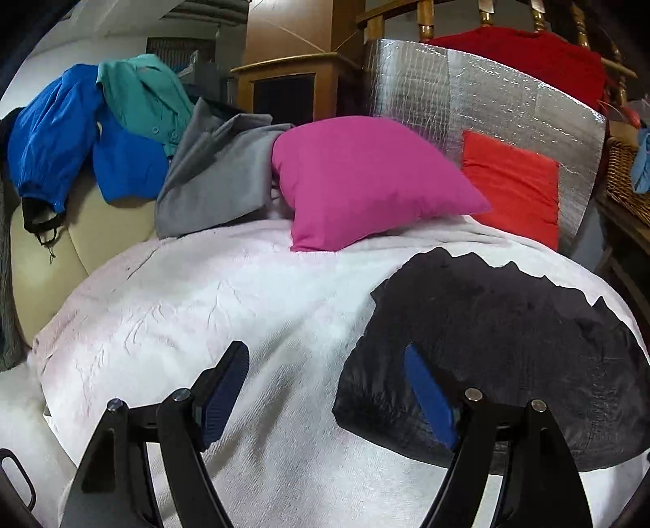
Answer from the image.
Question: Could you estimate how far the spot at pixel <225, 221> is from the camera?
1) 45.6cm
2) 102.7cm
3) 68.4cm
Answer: 1

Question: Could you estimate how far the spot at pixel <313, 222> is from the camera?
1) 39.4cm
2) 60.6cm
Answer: 1

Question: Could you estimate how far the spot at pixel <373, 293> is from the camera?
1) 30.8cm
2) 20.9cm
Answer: 1

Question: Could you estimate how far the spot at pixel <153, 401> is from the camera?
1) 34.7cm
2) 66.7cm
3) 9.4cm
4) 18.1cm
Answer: 4

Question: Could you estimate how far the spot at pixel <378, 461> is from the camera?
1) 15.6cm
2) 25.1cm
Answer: 1

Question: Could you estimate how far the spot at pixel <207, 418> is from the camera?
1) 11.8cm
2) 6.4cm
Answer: 2

